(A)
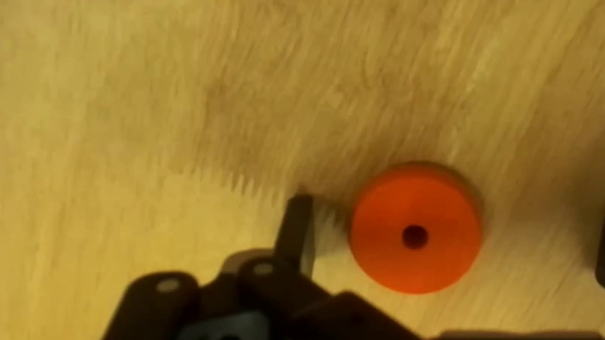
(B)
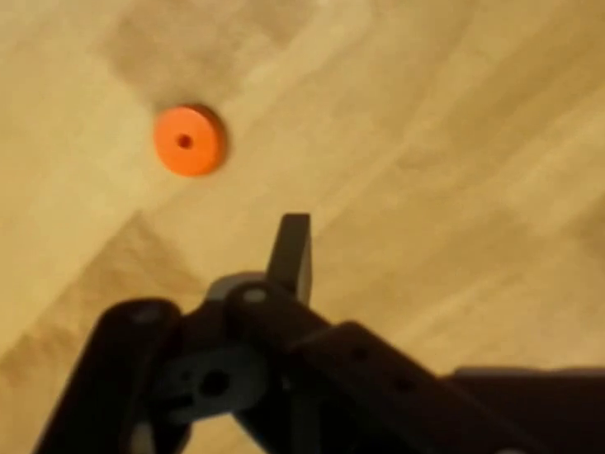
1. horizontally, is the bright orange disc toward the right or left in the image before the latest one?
right
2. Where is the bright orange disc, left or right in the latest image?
left
